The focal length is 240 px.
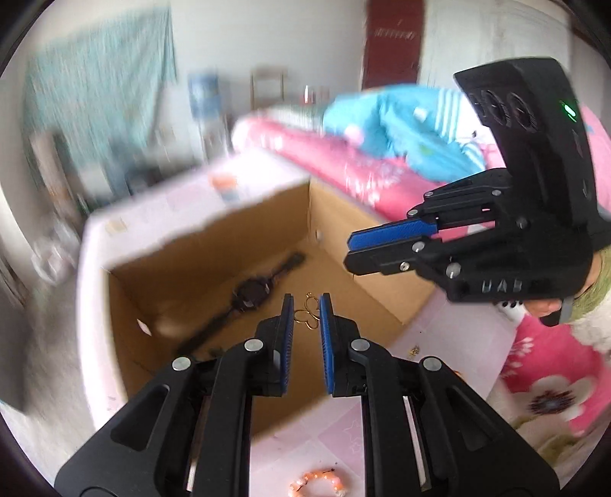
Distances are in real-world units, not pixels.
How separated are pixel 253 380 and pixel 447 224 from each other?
0.455ft

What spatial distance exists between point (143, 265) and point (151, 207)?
33.1cm

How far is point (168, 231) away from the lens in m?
0.407

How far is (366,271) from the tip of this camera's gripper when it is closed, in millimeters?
39

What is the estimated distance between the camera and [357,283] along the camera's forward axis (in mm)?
318

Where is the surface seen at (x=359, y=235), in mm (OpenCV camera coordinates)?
(32, -6, 143)

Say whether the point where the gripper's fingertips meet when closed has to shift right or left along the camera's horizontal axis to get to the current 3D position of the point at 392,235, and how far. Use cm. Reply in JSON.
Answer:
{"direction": "right", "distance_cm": 5.1}

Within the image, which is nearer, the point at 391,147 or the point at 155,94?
the point at 391,147

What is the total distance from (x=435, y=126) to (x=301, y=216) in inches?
22.30

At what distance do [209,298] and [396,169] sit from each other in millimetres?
507

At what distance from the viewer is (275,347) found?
0.254ft

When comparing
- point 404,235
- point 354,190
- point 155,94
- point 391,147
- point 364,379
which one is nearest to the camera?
point 364,379

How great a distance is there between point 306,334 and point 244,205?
0.561 ft

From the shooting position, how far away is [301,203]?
1.059 feet

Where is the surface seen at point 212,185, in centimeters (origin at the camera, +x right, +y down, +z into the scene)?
(-23.2, -14.5, 53.1)

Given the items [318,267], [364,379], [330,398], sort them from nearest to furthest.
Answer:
[364,379], [330,398], [318,267]

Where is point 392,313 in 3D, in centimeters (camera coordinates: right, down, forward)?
(10.8, 8.8, 27.8)

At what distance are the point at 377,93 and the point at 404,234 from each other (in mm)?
538

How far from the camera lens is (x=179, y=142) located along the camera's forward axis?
156.7 cm

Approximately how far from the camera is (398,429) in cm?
4.1

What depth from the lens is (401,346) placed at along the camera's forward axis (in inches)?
10.10

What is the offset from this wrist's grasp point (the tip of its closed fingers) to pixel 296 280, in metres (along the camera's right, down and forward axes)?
(-0.016, 0.016, 0.197)

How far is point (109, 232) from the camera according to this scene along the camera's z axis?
0.397 metres

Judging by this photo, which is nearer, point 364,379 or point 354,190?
point 364,379

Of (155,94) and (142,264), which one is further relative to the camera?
(155,94)

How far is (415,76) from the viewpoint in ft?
6.259

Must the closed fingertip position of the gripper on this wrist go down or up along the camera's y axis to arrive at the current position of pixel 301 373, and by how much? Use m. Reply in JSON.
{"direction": "down", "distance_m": 0.108}
